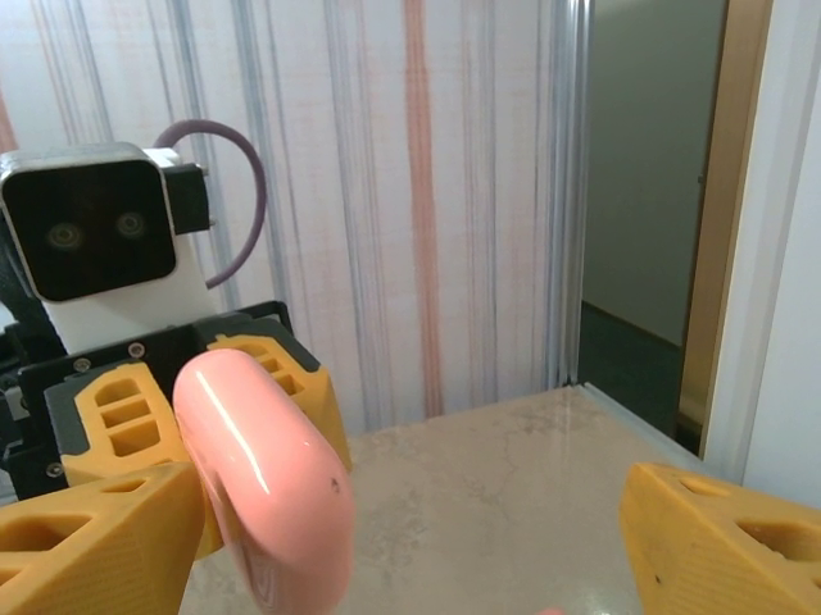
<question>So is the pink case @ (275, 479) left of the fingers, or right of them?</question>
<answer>Left, no doubt.</answer>
